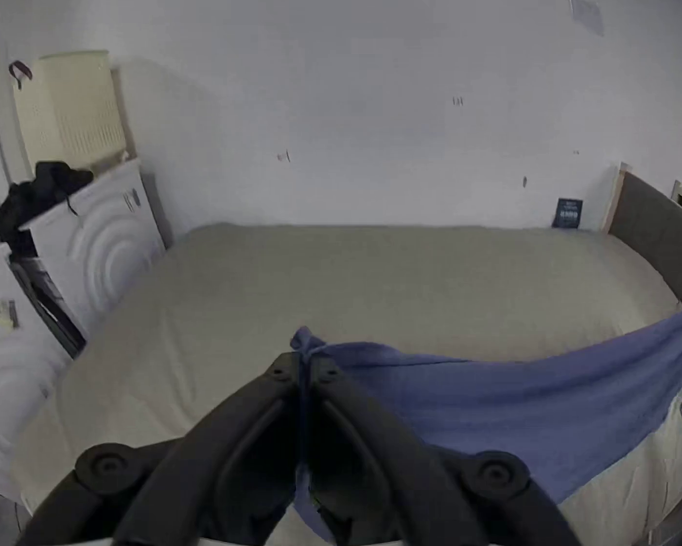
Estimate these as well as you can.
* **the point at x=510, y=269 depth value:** 31.6 inches
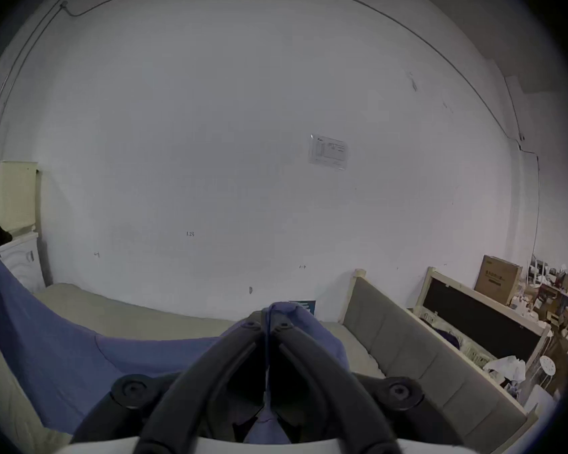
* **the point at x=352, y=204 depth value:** 40.6 inches
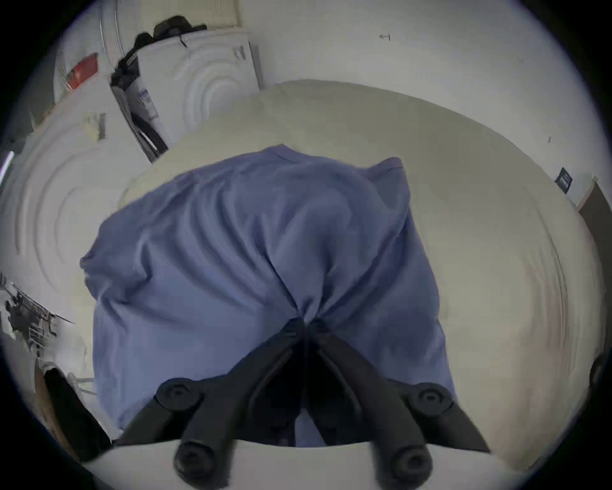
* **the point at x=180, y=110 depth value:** 15.0 inches
